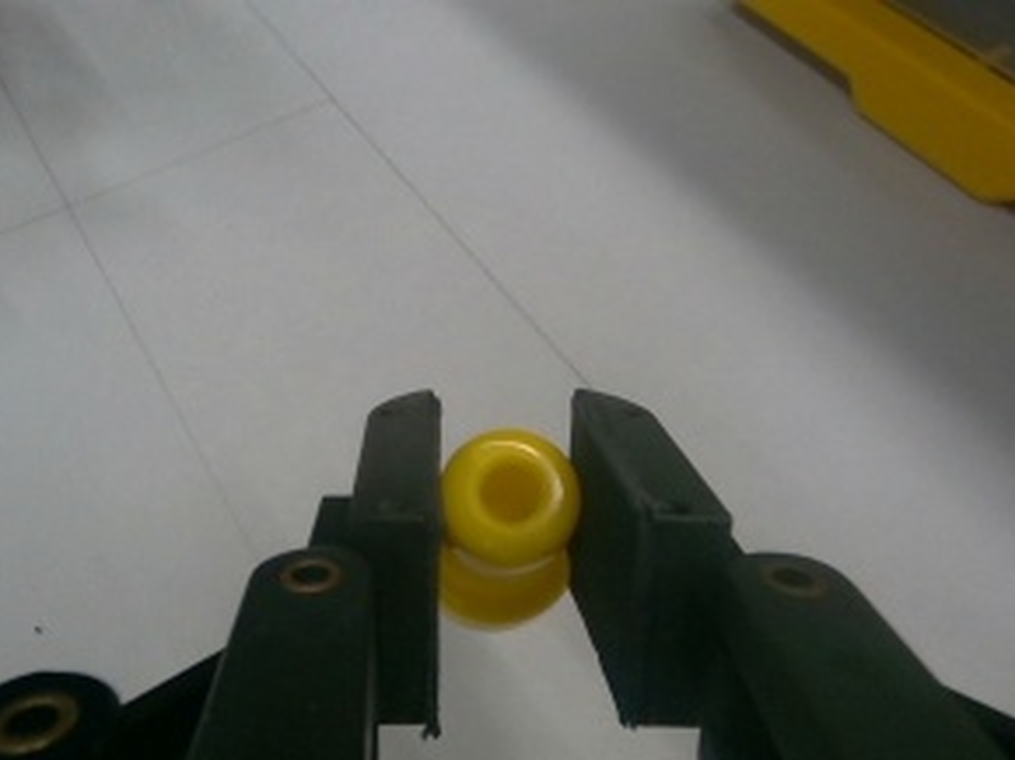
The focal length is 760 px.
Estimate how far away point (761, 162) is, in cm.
23.6
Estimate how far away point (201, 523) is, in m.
0.178
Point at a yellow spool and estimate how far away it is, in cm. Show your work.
Pixel: (512, 499)
Edges: (511, 429), (511, 625)
Size in the image = 625 - 429 = 196 px
Real size ≈ 2.5 cm
Distance from the camera = focal length * real size / size in the image = 760 * 2.5 / 196 = 9.7 cm
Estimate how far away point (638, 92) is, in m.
0.254
